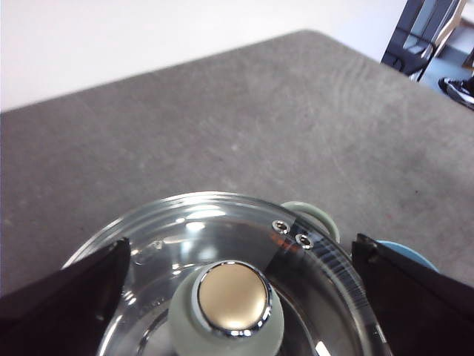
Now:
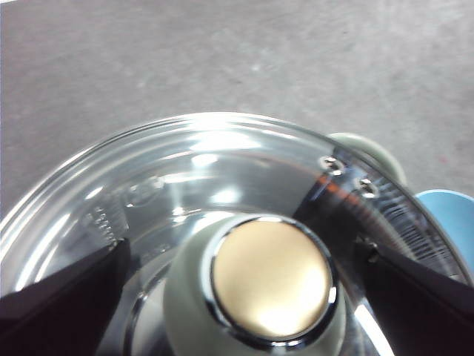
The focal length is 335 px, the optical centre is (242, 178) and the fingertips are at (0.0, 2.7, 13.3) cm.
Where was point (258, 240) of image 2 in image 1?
[225, 275]
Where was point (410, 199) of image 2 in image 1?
[336, 246]
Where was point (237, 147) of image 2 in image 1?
[217, 216]
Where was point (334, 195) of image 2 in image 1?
[283, 248]
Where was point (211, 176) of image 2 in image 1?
[198, 237]
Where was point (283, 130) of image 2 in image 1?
[249, 202]
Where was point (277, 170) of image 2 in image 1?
[245, 231]
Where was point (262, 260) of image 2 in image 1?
[227, 287]
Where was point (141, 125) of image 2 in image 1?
[148, 204]
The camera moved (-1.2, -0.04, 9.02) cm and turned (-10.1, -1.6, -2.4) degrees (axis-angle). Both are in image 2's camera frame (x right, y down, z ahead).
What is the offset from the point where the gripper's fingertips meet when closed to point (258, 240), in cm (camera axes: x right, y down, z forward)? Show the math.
In image 1: (225, 275)
Lens distortion: small
With the camera's turn undone = (225, 275) rotated by (10.1, 1.6, 2.4) degrees = (232, 213)
Parallax in y = 213 − 240 = -27 px
Pixels from centre = 213 − 178 = 35 px
Depth = (focal length × move down − pixels from centre × move ahead) / parallax = (335 × (-0.04) − 35 × 9.02) / (-27) = (-13.4 − 315.7) / (-27) = -329.1 / (-27) = 12.2 cm
Right of the camera = (x − centre x) × depth / focal length = (258 − 242) × 12.2 / 335 = 0.6 cm
Down from the camera = (y − centre y) × depth / focal length = (240 − 178) × 12.2 / 335 = 2.3 cm
Offset = (right, down, depth) − fingertips = (0.6, 2.3, 12.2) − (0.0, 2.7, 13.3) = (0.6, -0.4, -1.1) cm
Between the fingers? yes
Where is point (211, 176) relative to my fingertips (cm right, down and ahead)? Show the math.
In image 1: (198, 237)
Lens distortion: small
With the camera's turn undone = (198, 237) rotated by (10.1, 1.6, 2.4) degrees = (207, 176)
Parallax in x = 207 − 211 = -4 px, too small to triangulate
Depth by eye ≈ 22.7 cm
Right of the camera = (x − centre x) × depth / focal length = (211 − 242) × 22.7 / 335 = -2.1 cm
Down from the camera = (y − centre y) × depth / focal length = (176 − 178) × 22.7 / 335 = -0.1 cm
Offset = (right, down, depth) − fingertips = (-2.1, -0.1, 22.7) − (0.0, 2.7, 13.3) = (-2.1, -2.8, 9.4) cm
Between the fingers? no
